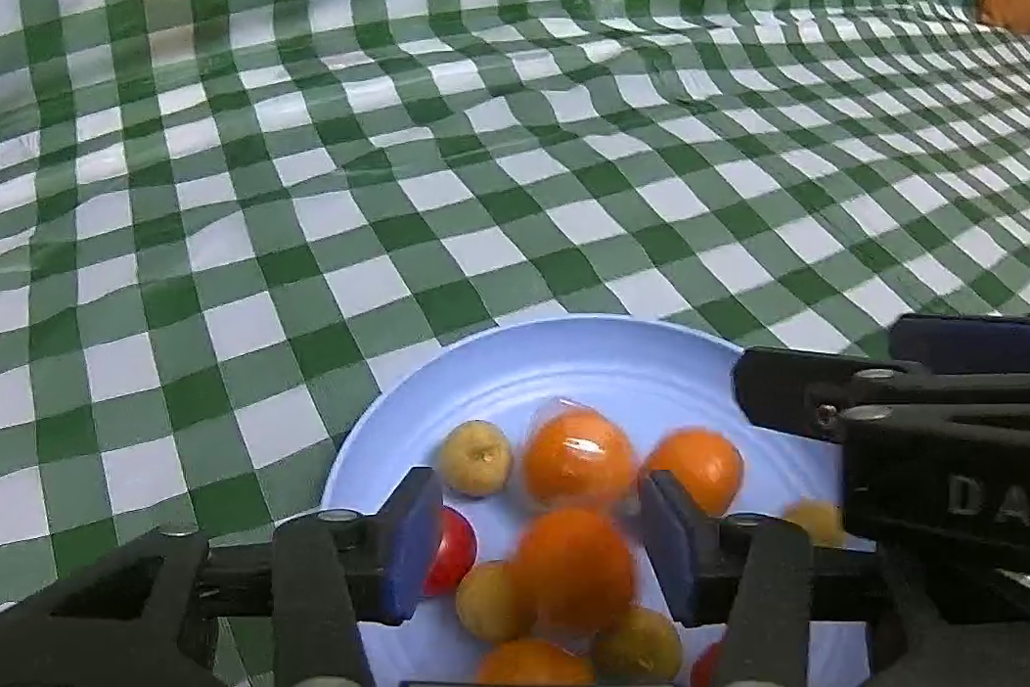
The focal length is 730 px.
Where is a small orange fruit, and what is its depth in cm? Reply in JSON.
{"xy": [518, 660], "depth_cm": 18.9}
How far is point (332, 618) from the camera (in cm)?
7.3
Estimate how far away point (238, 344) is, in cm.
30.3
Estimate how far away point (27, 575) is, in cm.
20.3
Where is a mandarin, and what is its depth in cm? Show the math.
Pixel: (573, 563)
Opposite edges: (529, 598), (625, 541)
Apparent size = sqrt((625 - 529)^2 + (598 - 541)^2) = 112 px
Physical size ≈ 3.3 cm
Distance from the camera = focal length * physical size / apparent size = 730 * 3.3 / 112 = 21.5 cm
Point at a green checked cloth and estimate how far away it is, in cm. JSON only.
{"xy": [247, 32], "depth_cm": 47.1}
